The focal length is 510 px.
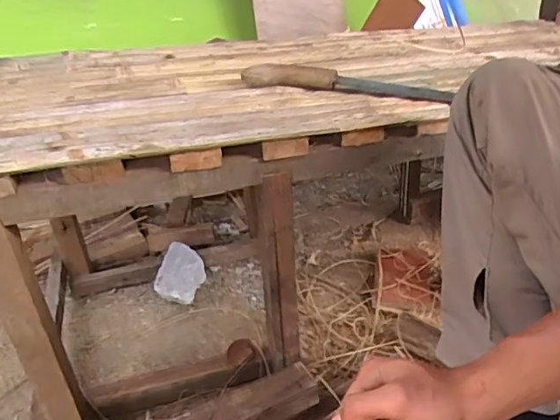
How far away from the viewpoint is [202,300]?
1024mm

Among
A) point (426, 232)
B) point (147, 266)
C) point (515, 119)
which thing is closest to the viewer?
point (515, 119)

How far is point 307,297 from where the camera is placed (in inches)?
41.16

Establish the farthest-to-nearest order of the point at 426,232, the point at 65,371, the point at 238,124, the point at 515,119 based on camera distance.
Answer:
the point at 426,232 → the point at 65,371 → the point at 238,124 → the point at 515,119

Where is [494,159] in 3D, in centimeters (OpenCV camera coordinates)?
(20.8, -4.9, 47.8)

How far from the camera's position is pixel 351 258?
1.137 meters

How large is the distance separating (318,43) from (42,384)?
0.707 metres

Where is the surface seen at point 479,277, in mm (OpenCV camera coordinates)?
(215, 72, 532)

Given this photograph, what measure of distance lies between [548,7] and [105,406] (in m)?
1.225

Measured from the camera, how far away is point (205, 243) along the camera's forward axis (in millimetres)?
1151

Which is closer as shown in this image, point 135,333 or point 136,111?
point 136,111

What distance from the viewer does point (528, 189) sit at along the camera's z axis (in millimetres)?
455

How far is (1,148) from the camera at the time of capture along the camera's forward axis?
0.576m

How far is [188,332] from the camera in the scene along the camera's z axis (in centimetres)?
95.2

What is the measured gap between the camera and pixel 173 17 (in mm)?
1646

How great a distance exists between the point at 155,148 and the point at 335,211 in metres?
0.769

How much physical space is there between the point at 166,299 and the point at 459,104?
2.206 feet

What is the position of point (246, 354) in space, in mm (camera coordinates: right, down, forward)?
(-51, 230, 821)

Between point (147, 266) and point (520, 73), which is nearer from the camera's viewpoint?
point (520, 73)

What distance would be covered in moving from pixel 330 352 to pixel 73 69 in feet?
2.033

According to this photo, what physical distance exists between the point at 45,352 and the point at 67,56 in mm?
450

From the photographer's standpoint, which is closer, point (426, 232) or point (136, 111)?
point (136, 111)

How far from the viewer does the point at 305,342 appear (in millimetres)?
933
